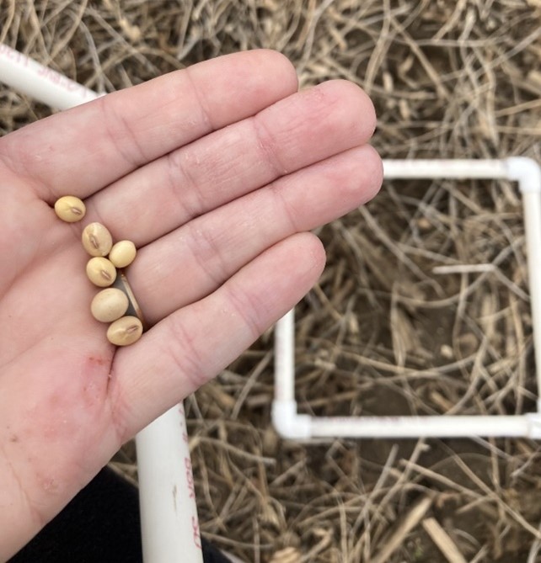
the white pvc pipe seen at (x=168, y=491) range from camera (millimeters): 464
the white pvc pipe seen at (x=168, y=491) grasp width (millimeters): 24
